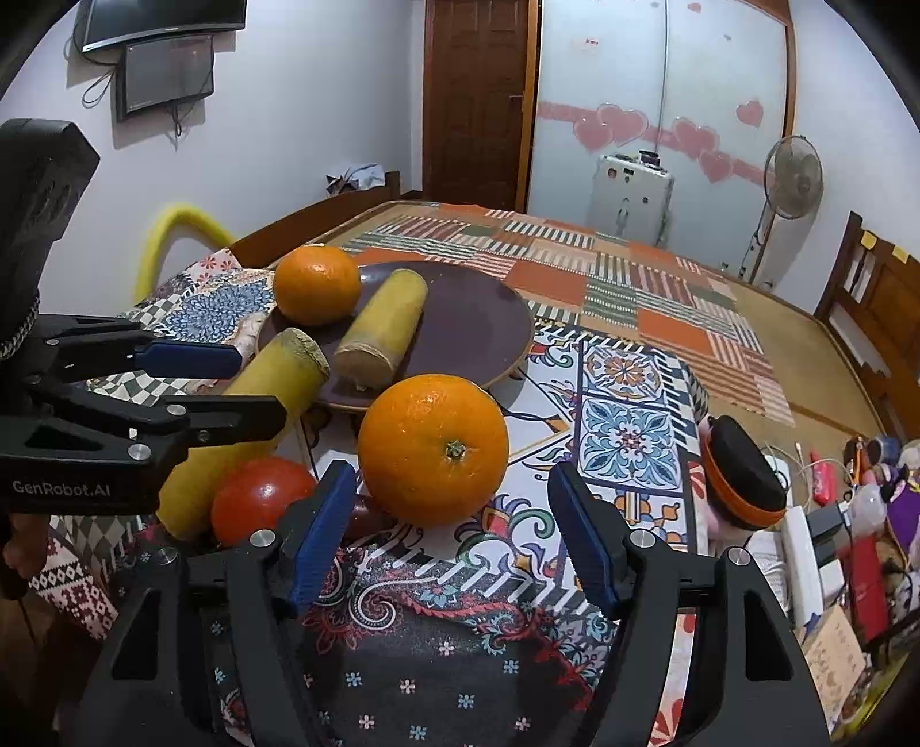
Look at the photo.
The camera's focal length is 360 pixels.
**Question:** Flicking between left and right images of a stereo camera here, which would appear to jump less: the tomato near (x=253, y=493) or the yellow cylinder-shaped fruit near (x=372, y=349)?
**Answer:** The yellow cylinder-shaped fruit.

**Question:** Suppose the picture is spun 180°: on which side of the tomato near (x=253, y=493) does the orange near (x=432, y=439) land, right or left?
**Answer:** Left.

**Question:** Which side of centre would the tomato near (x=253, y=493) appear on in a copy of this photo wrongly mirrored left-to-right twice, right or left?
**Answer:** Left.

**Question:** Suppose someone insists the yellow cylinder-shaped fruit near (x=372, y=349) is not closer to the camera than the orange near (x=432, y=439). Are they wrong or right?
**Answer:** Right.

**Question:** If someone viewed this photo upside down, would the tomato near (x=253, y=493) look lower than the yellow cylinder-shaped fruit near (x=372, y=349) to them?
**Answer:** No.

